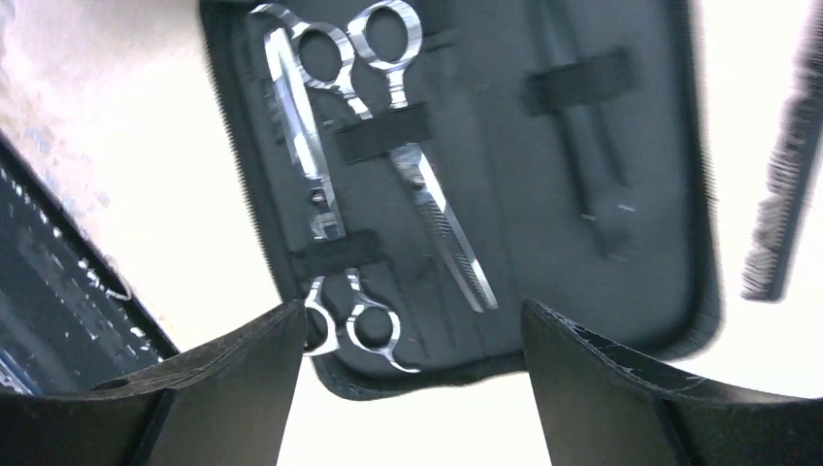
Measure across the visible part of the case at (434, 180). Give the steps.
Actual span: about 19.9 cm
Edge pixels: (248, 204), (701, 148)
Span in pixels = sqrt((701 - 248)^2 + (204 - 148)^2) = 456 px
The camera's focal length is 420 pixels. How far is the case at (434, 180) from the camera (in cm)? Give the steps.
Distance = focal length * actual span / span in pixels = 420 * 19.9 / 456 = 18.3 cm
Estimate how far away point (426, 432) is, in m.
0.23
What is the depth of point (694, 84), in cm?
16.9
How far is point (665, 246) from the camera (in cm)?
18.8
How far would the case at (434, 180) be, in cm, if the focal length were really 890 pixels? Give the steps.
Distance = focal length * actual span / span in pixels = 890 * 19.9 / 456 = 38.8 cm
